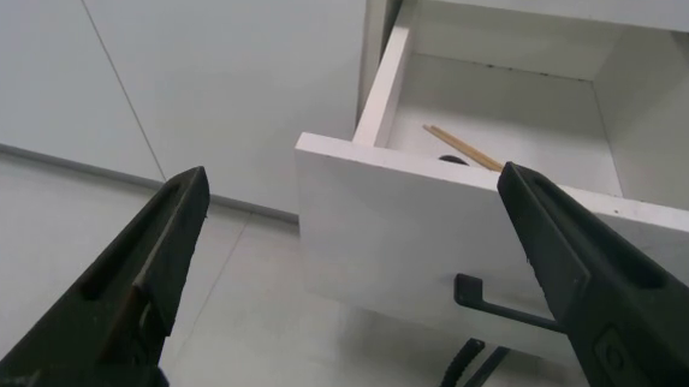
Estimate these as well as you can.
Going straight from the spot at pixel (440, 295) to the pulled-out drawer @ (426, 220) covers 0.113m.
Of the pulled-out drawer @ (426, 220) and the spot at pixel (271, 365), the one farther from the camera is the spot at pixel (271, 365).
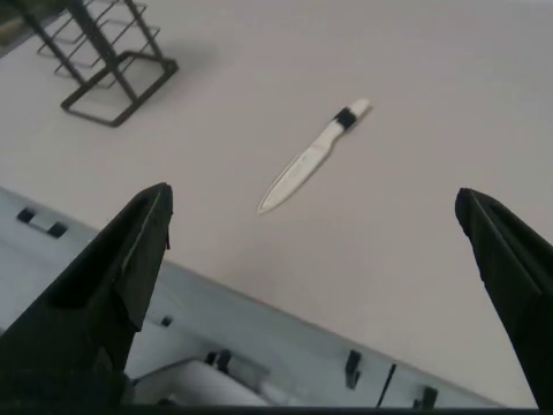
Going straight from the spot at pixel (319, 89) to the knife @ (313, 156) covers 0.126m.
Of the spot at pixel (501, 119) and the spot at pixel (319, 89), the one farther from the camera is the spot at pixel (319, 89).
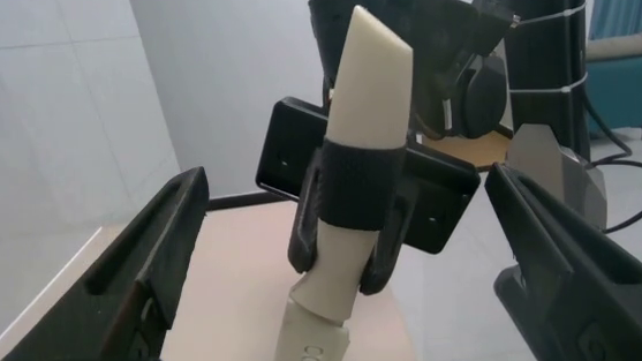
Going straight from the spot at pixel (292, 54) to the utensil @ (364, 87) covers 2.050m.
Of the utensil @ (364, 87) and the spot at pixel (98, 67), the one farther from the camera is the spot at pixel (98, 67).
